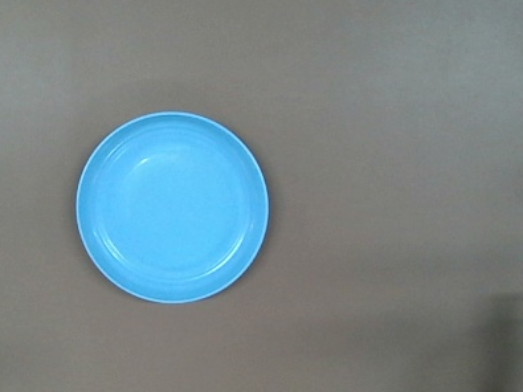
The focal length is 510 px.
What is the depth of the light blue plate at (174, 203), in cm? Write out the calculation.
Real span ≈ 20.0 cm
Edge pixels: (77, 207), (268, 207)
Span in pixels = 268 − 77 = 191 px
Distance = focal length × real span / span in pixels = 510 × 20.0 / 191 = 53.4 cm
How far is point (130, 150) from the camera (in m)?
0.53
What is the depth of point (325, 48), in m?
0.52
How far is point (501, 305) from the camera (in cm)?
56.9
